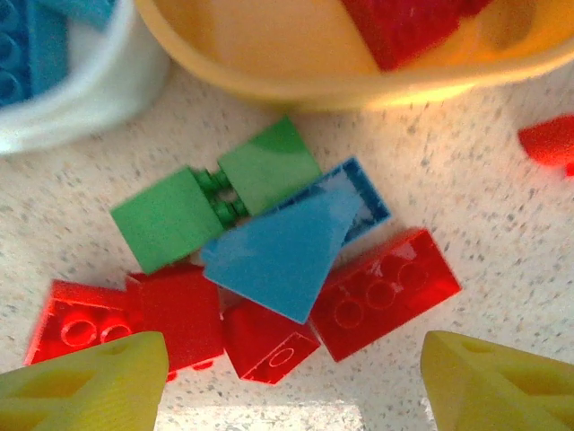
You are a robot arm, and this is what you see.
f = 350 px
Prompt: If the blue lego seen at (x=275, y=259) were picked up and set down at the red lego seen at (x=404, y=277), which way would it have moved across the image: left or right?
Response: Right.

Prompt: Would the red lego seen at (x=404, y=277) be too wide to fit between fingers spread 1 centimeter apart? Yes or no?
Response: Yes.

